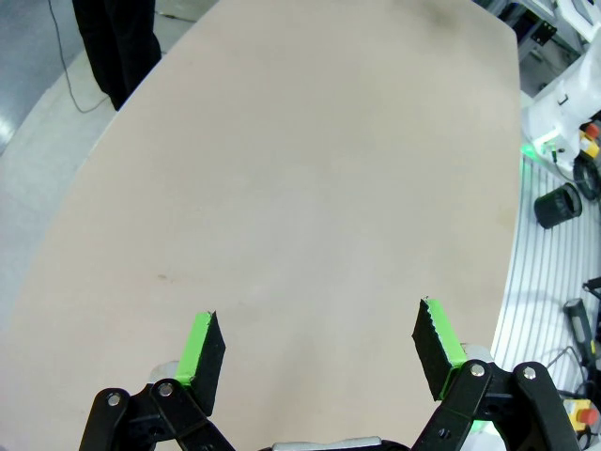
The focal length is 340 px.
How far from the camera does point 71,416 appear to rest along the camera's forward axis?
288 mm

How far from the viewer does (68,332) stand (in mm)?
317

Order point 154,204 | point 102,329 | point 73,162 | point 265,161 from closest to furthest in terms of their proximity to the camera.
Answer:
point 102,329 → point 154,204 → point 265,161 → point 73,162

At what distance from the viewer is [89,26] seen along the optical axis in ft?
2.687

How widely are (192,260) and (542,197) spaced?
0.775m

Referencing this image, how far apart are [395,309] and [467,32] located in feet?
2.063

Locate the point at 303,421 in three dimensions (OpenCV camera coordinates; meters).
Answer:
(0.004, 0.212, 0.340)

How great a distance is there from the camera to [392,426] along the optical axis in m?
0.353

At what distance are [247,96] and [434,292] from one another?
363 millimetres

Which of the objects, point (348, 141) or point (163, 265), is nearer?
point (163, 265)

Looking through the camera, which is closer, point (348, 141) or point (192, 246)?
point (192, 246)

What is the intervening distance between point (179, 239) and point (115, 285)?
9.3 centimetres

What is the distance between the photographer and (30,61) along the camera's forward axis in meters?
1.300

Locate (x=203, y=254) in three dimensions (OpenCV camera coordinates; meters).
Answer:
(-0.109, 0.027, 0.374)

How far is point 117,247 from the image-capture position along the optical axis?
356mm

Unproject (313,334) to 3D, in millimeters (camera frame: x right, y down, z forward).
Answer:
(15, 117, 371)

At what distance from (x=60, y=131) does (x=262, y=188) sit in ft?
4.603

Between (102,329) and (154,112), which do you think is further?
(154,112)

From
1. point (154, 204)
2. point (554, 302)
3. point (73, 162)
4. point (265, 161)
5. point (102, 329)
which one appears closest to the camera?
point (102, 329)

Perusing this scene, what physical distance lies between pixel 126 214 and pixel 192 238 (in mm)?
88

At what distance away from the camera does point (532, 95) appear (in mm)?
2057

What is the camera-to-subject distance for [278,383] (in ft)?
1.141

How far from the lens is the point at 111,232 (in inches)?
14.14
